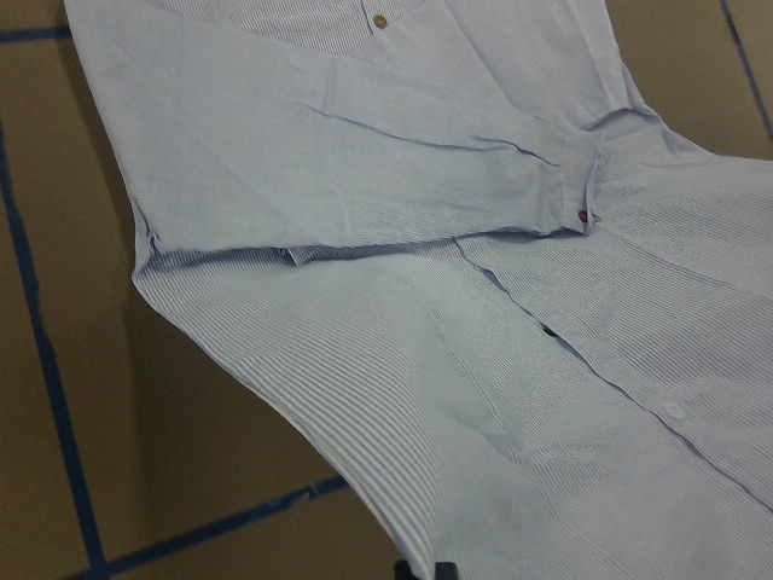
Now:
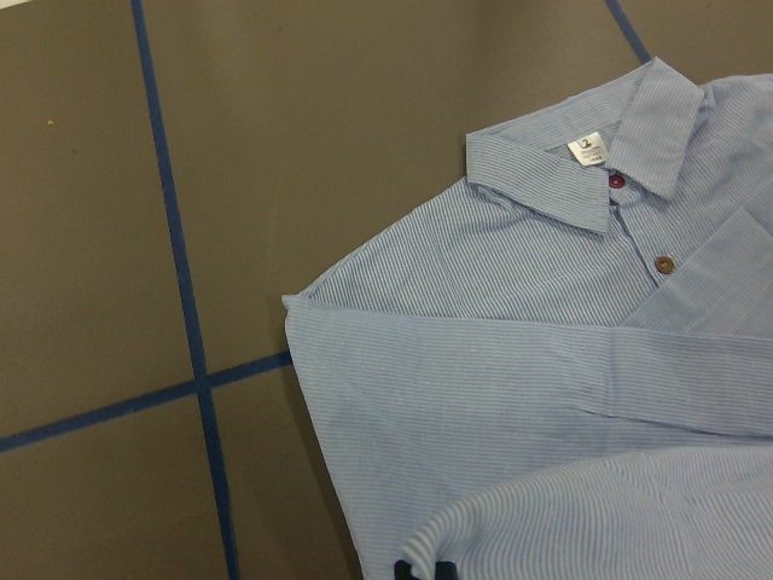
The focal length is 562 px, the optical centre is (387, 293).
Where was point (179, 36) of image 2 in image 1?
out of view
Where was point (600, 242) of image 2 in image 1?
out of view
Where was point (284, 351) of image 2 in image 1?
[60, 22]
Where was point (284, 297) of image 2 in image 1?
out of view
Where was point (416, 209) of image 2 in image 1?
out of view
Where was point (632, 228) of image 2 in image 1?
out of view
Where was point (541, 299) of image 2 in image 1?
[288, 25]
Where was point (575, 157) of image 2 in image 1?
out of view
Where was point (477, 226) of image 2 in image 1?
out of view
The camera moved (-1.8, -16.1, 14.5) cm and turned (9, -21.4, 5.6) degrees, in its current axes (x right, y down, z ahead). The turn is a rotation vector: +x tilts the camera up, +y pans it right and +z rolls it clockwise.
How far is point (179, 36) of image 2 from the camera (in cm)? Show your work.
Same point in image 1: out of view, so can't triangulate
Estimated depth ≈ 49.5 cm
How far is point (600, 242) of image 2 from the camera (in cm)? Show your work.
Same point in image 1: out of view, so can't triangulate
Estimated depth ≈ 40.1 cm
